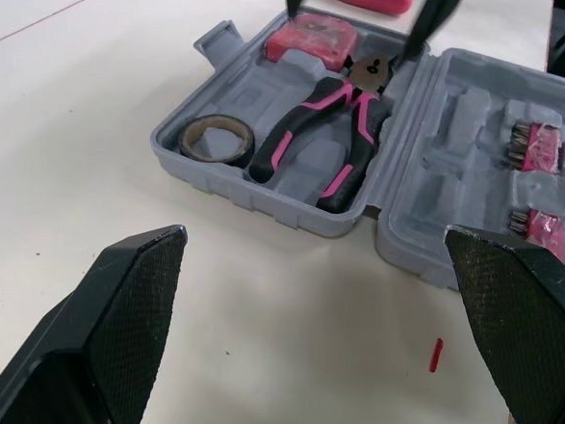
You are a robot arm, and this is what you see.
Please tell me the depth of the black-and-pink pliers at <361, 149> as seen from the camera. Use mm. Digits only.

213

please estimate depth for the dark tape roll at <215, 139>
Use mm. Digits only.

221

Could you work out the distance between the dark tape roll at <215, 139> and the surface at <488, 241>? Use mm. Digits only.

170

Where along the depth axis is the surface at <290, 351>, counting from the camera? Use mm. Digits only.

158

